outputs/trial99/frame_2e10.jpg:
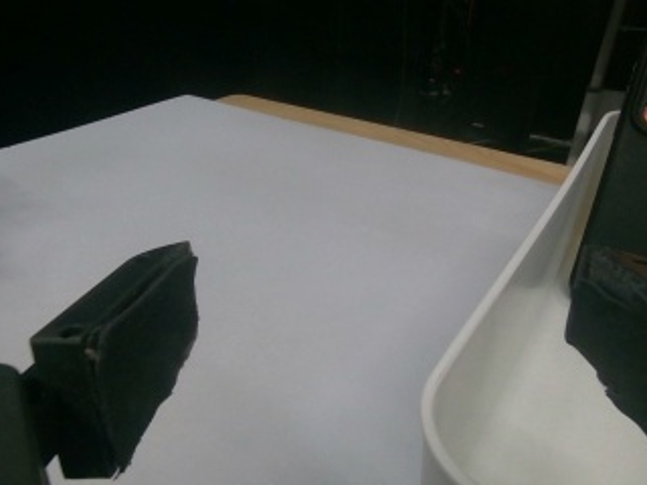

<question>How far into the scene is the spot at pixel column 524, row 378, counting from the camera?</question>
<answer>214 millimeters</answer>
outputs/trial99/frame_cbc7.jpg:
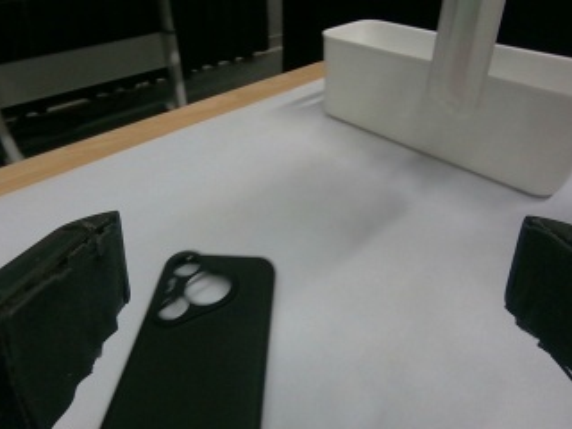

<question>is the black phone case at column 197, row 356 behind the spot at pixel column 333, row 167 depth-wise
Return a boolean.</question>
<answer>false</answer>
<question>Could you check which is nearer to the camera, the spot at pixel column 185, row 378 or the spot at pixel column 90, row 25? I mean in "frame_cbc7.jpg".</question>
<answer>the spot at pixel column 185, row 378</answer>
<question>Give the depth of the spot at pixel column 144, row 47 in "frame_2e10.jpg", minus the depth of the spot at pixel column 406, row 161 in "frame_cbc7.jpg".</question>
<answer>830 millimeters</answer>
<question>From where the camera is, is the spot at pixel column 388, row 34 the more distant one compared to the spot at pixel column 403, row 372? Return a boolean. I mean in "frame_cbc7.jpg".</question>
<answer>true</answer>
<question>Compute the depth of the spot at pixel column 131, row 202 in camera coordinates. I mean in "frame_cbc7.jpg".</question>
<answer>338 millimeters</answer>
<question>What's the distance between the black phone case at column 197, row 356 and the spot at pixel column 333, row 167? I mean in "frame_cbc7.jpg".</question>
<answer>236 millimeters</answer>
